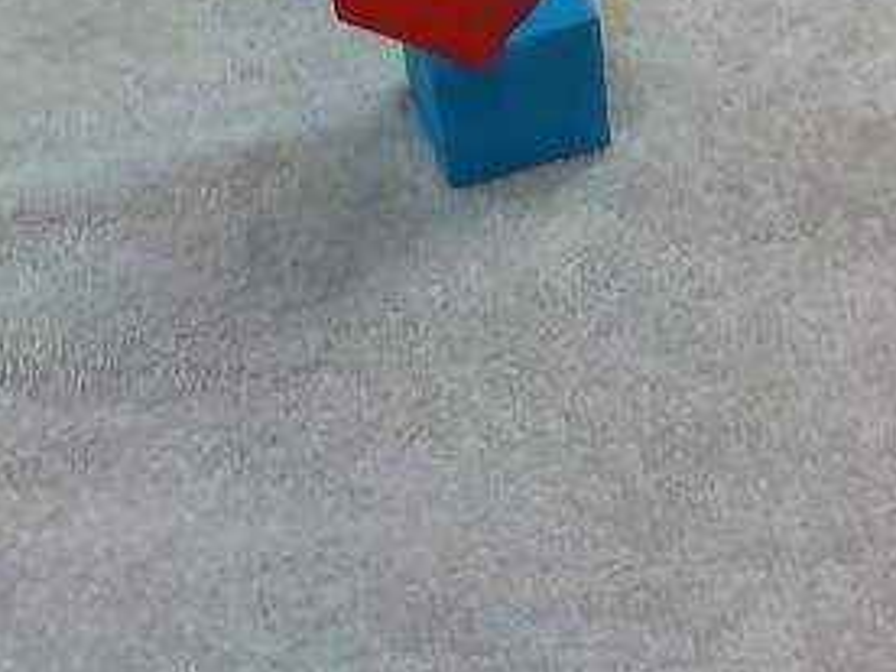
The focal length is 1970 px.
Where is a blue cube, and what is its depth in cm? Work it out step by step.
Position in the image: (504, 118)
Endpoints: (418, 114), (603, 52)
Size in the image = √((603 - 418)² + (114 - 52)²) = 195 px
Actual size ≈ 4.4 cm
Distance from the camera = focal length · actual size / size in the image = 1970 · 4.4 / 195 = 44.5 cm
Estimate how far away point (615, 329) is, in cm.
42.8
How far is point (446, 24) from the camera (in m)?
0.425
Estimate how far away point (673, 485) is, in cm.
39.8
